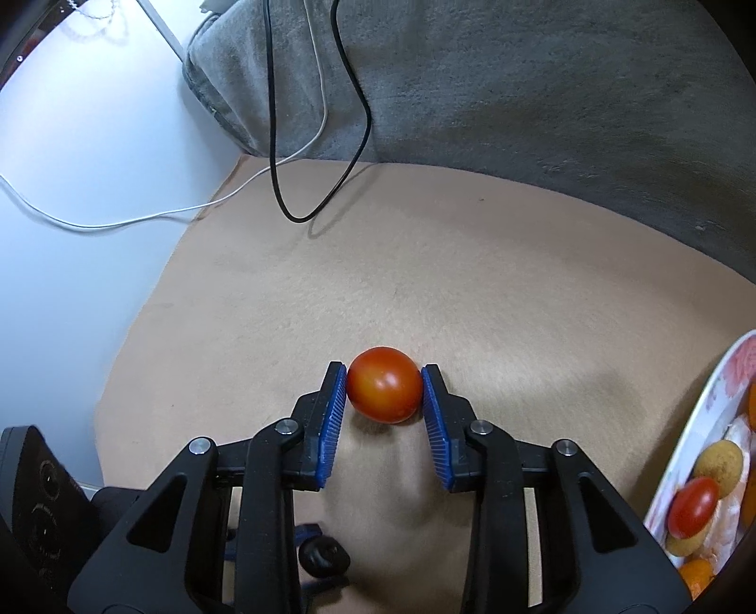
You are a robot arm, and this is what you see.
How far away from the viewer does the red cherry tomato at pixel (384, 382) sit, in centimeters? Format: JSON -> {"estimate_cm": 10.6}
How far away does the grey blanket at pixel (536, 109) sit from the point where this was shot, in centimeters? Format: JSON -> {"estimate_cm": 11.2}
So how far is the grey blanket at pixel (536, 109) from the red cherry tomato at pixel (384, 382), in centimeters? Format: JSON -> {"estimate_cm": 15.4}
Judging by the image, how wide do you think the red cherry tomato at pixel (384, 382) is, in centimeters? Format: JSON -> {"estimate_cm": 3.2}
